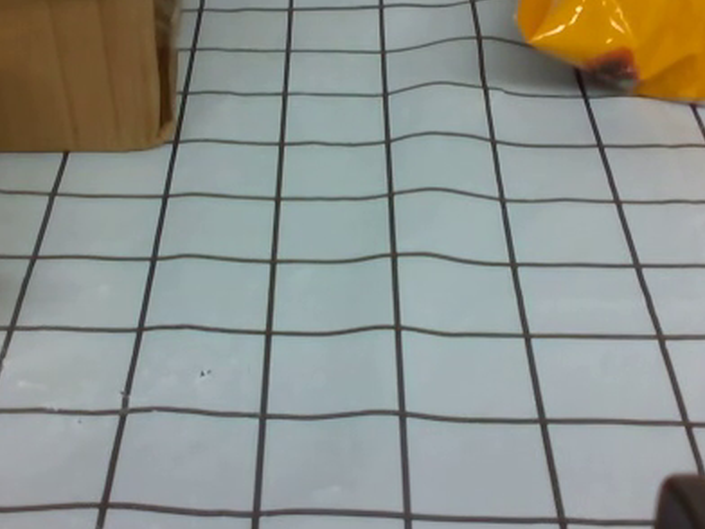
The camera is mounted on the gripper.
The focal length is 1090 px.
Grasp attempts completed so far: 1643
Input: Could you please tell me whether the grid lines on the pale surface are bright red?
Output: No, the lines are dark.
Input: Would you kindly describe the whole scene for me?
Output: A pale surface with a dark grid pattern fills most of the view, and some of its lines look wavy. Part of a brown cardboard box is at the upper left, and part of a shiny yellow-orange bag is at the upper right. A dark object just enters the frame at the lower right corner.
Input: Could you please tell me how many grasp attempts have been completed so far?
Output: 1643 grasp attempts.
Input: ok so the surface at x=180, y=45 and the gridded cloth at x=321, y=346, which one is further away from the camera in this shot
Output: surface at x=180, y=45
